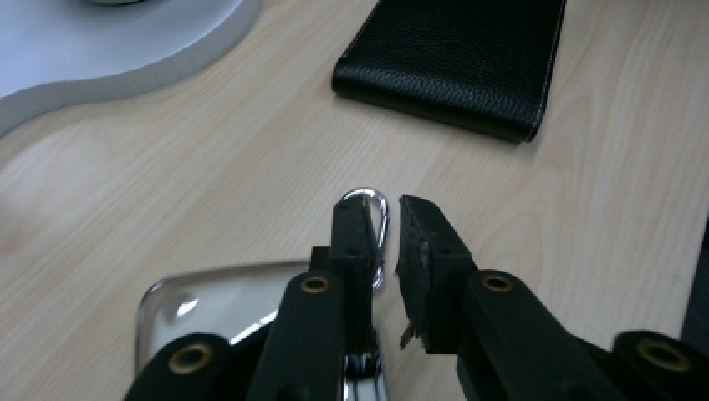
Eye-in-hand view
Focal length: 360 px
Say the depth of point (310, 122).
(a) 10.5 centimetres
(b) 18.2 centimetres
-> (b) 18.2 centimetres
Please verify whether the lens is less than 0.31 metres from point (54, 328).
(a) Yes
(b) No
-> (a) Yes
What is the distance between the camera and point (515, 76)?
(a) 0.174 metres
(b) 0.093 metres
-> (a) 0.174 metres
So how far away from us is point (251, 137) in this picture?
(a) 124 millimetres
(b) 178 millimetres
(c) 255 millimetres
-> (b) 178 millimetres
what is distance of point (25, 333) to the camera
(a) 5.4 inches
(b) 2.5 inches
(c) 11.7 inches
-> (a) 5.4 inches
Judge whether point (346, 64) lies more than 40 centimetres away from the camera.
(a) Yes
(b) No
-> (b) No
